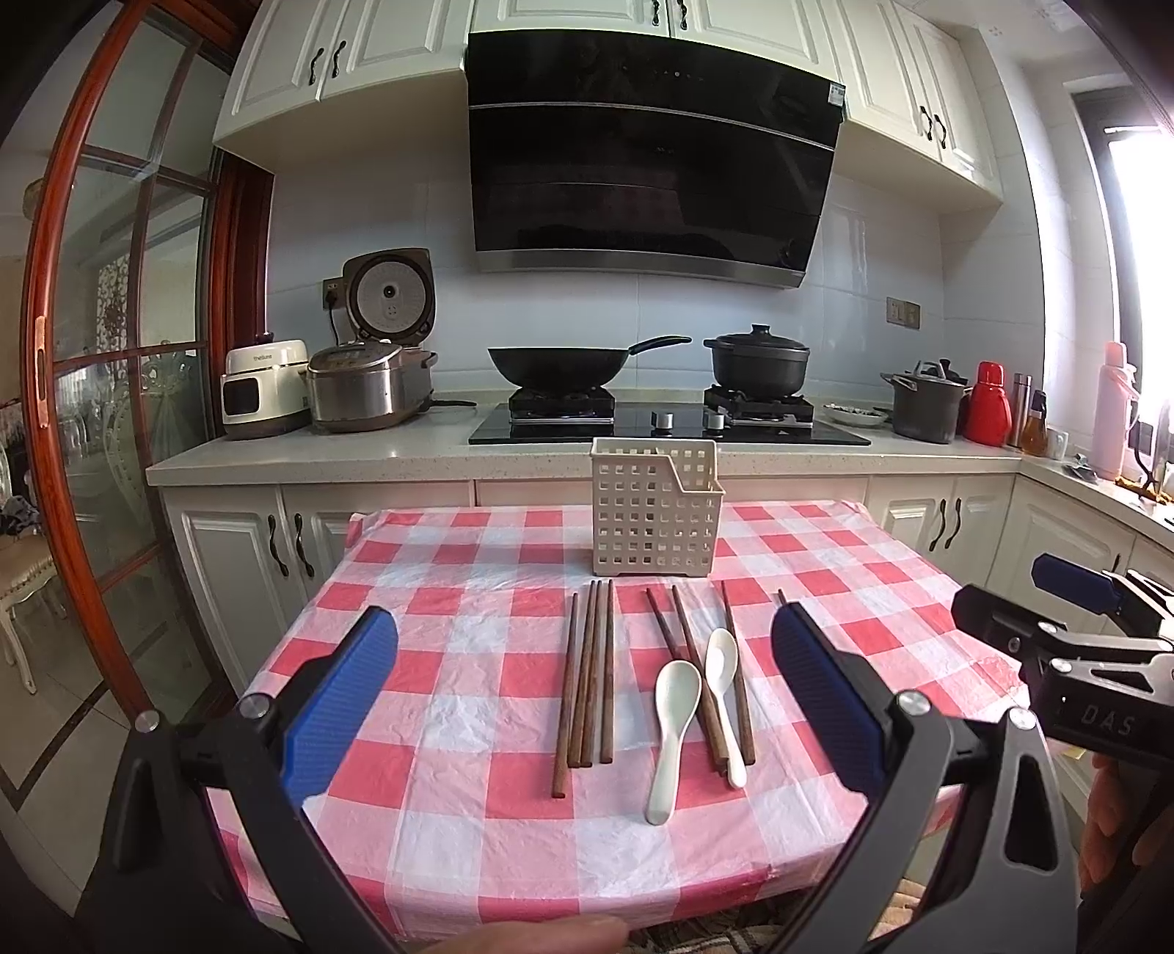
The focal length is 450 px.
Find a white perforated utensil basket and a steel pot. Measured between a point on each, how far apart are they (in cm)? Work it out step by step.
White perforated utensil basket: pixel (658, 494), depth ~ 48.9 cm
Steel pot: pixel (764, 365), depth ~ 89.8 cm
Gap in the image plane ~ 40.3 cm
Depth gap = 89.8 - 48.9 = 40.9 cm
Straight-line distance = sqrt(gap in the image plane**2 + depth gap**2) = sqrt(40.3**2 + 40.9**2) = 57.4 cm
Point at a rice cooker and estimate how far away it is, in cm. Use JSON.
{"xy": [263, 382], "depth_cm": 83.6}
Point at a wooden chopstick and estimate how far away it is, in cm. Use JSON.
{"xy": [569, 664], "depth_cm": 37.2}
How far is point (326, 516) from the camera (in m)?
0.724
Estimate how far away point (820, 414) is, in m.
1.147
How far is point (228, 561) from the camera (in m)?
0.741
